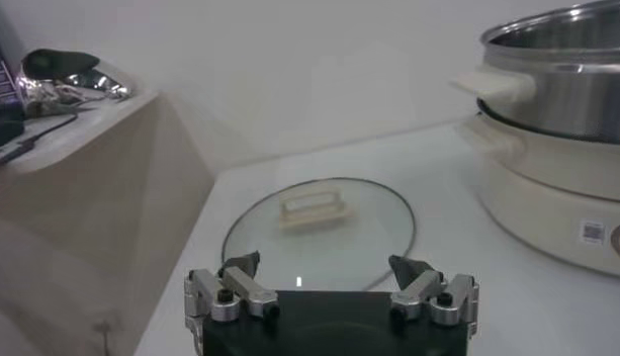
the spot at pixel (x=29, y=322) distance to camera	98.5 cm
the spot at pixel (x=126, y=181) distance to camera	77.3 cm
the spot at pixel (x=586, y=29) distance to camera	42.1 cm
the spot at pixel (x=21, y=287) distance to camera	92.1 cm
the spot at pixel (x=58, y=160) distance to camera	40.3 cm
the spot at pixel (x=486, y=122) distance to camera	36.3 cm
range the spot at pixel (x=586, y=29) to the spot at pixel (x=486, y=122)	21.4 cm
